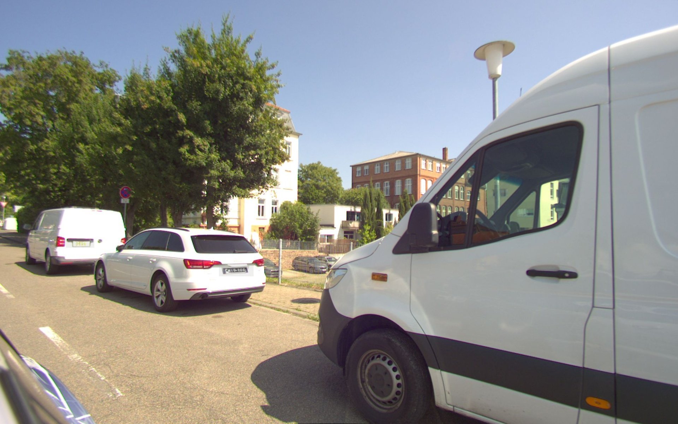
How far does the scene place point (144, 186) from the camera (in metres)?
14.7

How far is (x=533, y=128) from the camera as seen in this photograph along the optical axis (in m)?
2.16

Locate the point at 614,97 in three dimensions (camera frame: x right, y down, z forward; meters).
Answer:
(1.52, -0.60, 1.91)

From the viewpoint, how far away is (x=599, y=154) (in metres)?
2.02

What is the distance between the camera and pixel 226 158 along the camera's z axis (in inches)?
527

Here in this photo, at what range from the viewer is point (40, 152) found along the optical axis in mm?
23015

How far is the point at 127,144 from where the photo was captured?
519 inches

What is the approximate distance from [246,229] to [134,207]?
20047mm

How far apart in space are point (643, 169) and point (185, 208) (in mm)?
13530

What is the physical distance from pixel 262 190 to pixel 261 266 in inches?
323

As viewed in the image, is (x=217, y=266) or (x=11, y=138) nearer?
(x=217, y=266)

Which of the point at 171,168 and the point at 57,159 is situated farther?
the point at 57,159

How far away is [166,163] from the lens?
42.8ft

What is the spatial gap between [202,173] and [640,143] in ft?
40.4

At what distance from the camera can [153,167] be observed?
13.5 meters

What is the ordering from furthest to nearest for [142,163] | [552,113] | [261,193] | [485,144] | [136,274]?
1. [261,193]
2. [142,163]
3. [136,274]
4. [485,144]
5. [552,113]

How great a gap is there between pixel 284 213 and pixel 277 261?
3355 centimetres

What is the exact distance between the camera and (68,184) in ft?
67.6

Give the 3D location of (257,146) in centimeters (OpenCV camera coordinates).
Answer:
(-285, -231, 1314)

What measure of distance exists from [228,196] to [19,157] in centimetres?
1906

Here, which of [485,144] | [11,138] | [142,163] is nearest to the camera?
[485,144]

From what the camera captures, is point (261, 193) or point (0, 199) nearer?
point (261, 193)

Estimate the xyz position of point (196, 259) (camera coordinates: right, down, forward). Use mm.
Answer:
(-2286, 796, 5874)
